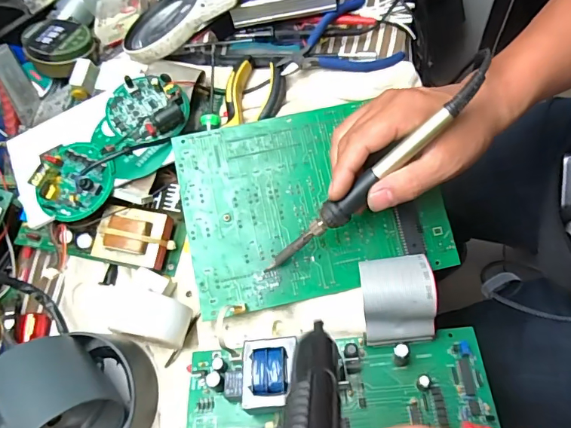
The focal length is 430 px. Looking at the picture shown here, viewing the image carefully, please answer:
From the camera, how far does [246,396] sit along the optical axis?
12.10 inches

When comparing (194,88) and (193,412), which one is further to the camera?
(194,88)

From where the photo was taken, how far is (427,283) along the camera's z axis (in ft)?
0.977

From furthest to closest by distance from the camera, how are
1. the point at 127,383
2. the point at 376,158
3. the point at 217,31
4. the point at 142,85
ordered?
1. the point at 217,31
2. the point at 142,85
3. the point at 127,383
4. the point at 376,158

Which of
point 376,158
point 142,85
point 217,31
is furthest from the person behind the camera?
point 217,31

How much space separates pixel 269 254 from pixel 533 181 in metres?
0.311

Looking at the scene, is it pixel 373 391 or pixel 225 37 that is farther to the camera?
pixel 225 37

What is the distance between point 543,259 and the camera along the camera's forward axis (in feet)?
1.298

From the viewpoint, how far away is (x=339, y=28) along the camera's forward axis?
442mm

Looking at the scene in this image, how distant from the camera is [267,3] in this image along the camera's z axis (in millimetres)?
420

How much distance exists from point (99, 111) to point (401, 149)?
0.929 ft

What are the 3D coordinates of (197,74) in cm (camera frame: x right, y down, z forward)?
(-8.4, -13.4, 42.1)

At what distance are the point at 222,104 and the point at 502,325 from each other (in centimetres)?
38.3

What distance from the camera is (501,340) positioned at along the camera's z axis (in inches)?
17.90

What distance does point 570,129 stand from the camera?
0.451 meters

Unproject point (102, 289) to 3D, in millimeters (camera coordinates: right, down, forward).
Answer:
(-166, 69, 406)

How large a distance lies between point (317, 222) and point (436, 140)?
10.5cm

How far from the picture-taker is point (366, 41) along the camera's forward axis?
448mm

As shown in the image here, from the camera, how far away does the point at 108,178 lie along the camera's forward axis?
38.3 centimetres

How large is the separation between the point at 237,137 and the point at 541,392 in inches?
14.87

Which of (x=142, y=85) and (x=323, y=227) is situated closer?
(x=323, y=227)

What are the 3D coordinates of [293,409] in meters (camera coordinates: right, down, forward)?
(0.003, 0.086, 0.191)

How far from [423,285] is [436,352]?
7.2 cm
